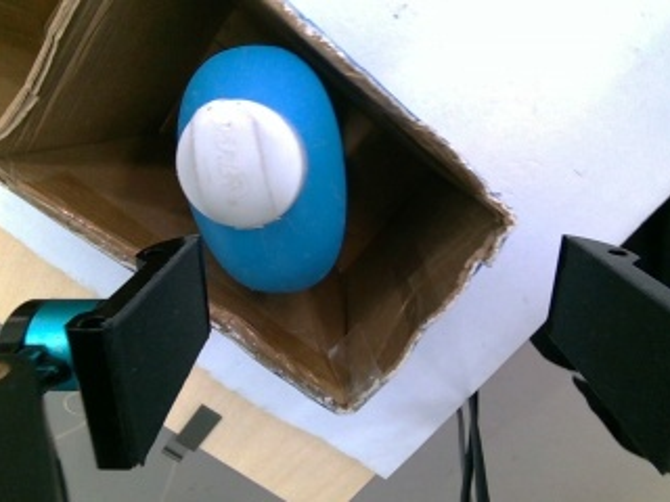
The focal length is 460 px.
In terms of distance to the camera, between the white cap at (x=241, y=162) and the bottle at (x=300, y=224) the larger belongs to the bottle.
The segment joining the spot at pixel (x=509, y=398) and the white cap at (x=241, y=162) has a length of 1.154 m.
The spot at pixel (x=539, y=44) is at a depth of 0.285 m.
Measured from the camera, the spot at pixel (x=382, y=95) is 0.137 m away.
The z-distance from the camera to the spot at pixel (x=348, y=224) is 0.317 m.
